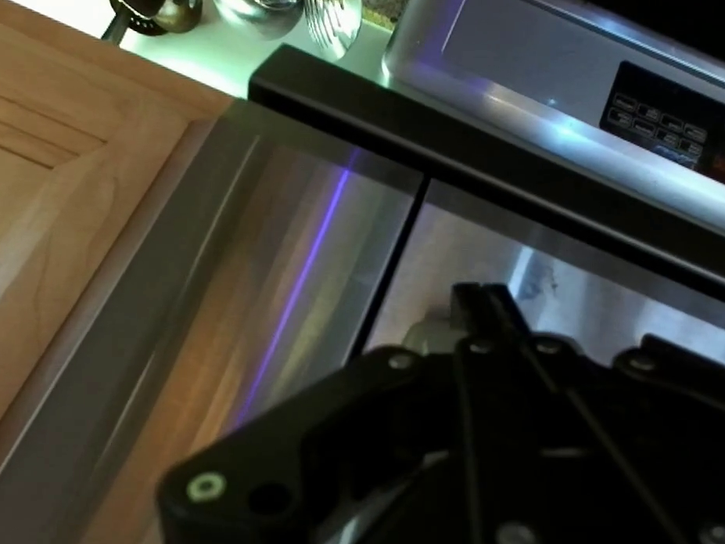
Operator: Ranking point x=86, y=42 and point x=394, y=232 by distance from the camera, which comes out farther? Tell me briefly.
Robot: Point x=86, y=42, by depth.
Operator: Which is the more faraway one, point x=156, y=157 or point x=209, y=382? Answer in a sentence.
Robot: It's point x=156, y=157.
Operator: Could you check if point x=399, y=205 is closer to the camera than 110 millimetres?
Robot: No.
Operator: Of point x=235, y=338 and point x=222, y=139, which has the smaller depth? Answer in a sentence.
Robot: Point x=235, y=338 is closer to the camera.
